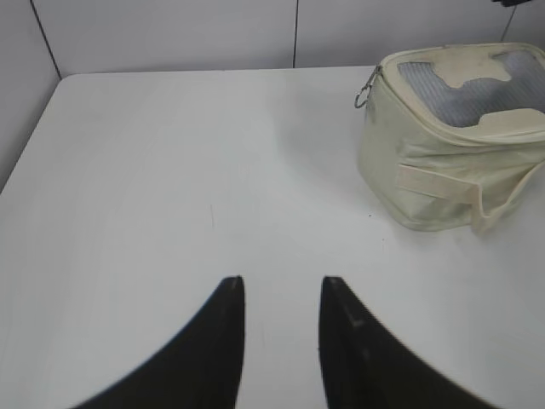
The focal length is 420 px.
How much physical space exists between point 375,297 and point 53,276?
0.324m

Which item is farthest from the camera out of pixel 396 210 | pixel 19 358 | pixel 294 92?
pixel 294 92

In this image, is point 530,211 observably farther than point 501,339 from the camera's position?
Yes

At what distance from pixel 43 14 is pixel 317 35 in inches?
17.09

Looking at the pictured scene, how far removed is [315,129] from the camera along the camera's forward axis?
60.3cm

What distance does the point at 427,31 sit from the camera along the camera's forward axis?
2.449 feet

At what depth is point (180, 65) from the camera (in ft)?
2.379

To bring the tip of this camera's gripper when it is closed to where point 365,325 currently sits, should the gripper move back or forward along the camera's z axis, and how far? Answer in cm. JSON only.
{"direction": "back", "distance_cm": 3.1}

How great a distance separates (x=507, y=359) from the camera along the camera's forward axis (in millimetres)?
373

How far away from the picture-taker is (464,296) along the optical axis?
416mm

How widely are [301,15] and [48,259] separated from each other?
528 mm

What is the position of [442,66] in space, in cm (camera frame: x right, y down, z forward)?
(17.7, -12.9, 44.1)

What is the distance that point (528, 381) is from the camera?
0.359m

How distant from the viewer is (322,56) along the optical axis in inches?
29.90

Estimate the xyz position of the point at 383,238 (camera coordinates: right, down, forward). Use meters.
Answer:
(0.123, 0.053, 0.465)

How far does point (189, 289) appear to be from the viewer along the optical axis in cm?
41.8

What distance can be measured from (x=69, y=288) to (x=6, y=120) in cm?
27.8

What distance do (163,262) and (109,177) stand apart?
156mm

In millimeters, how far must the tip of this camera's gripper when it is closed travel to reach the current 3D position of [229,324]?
32

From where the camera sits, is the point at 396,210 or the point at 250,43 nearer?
the point at 396,210

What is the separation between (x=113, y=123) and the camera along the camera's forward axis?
60.8 cm

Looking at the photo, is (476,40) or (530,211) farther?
(476,40)

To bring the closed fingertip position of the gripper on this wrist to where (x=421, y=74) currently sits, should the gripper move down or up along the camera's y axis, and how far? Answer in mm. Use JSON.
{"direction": "up", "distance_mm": 155}

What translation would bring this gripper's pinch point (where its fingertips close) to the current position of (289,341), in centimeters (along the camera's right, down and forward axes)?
(1.3, 10.1, 26.2)

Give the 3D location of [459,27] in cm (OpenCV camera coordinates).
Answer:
(33.0, -28.8, 74.7)

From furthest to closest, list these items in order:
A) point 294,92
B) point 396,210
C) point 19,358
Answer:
point 294,92 → point 396,210 → point 19,358

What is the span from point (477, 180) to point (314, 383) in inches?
9.79
